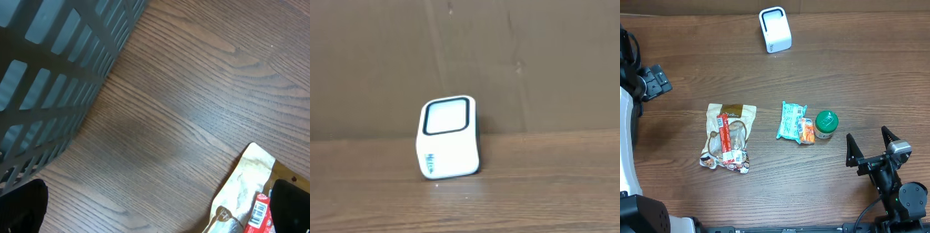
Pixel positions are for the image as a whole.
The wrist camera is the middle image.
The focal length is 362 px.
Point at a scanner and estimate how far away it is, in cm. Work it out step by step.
Pixel: (450, 137)
Endpoints: (416, 140), (476, 134)
Size in pixels = sqrt((476 - 416)**2 + (140 - 134)**2) = 60 px
Actual size ~ 9.1 cm
Depth = focal length * actual size / size in pixels = 362 * 9.1 / 60 = 54.9 cm
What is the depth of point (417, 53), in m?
0.651
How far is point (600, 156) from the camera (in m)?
0.533
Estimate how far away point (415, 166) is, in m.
0.600
